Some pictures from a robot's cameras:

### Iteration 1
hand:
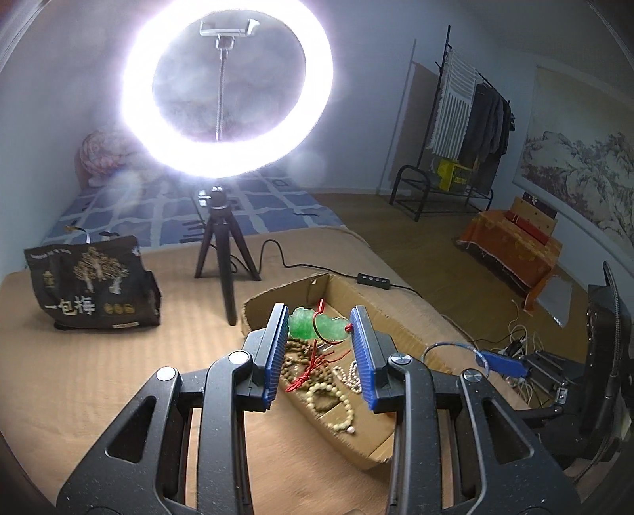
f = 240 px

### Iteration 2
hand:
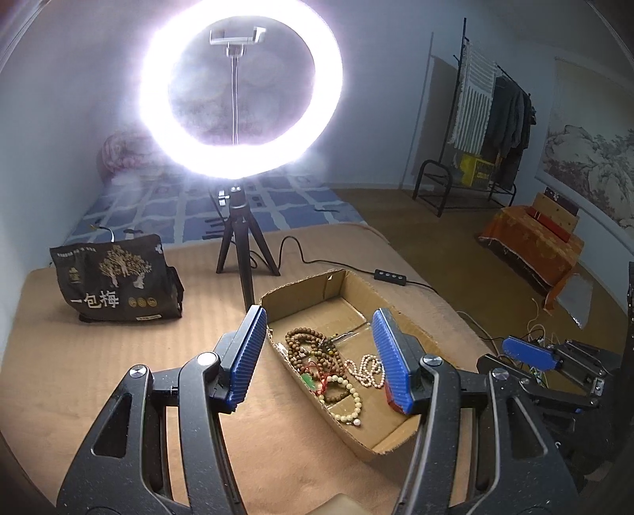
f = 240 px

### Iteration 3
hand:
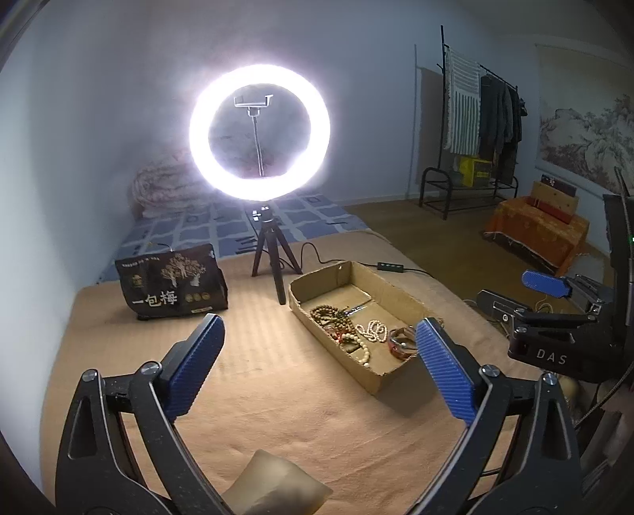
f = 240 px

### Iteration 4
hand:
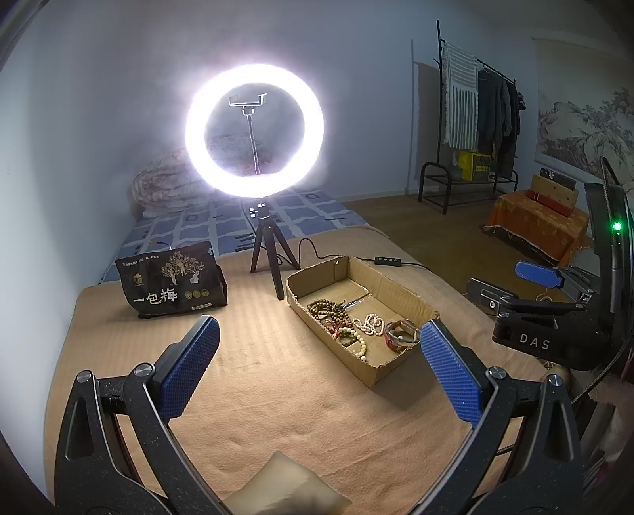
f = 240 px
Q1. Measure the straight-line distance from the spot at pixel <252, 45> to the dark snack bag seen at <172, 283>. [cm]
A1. About 161.8 centimeters.

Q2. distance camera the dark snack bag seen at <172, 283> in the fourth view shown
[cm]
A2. About 44.2 centimeters.

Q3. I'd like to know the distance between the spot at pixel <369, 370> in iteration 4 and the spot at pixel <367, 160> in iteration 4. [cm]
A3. About 189.5 centimeters.

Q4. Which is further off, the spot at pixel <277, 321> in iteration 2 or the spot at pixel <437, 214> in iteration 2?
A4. The spot at pixel <437, 214> in iteration 2.

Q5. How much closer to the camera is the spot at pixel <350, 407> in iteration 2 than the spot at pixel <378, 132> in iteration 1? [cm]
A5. 155.2 centimeters.

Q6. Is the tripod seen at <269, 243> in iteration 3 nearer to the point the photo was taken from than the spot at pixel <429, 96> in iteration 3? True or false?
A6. True.

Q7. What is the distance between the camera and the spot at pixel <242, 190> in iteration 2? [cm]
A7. About 33.4 centimeters.

